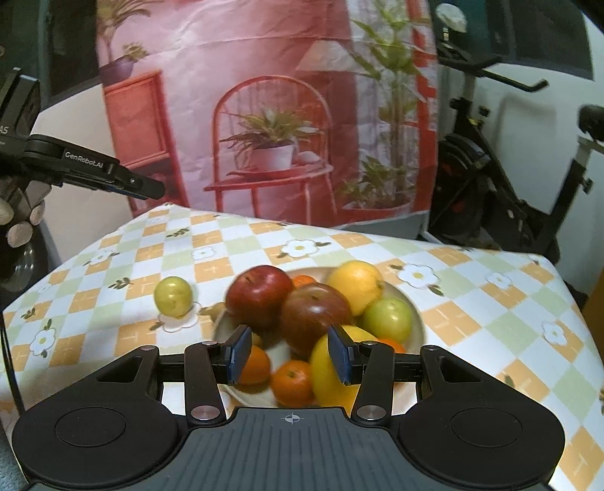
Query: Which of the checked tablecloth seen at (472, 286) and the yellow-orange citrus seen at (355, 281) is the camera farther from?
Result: The checked tablecloth.
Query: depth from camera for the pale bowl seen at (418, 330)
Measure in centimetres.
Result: 22.8 centimeters.
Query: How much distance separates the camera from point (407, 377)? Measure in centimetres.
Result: 8.7 centimeters.
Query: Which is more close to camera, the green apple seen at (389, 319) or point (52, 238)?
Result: The green apple seen at (389, 319).
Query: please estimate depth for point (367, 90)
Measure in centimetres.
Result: 84.9 centimeters.
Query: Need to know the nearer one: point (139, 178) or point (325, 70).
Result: Point (139, 178).
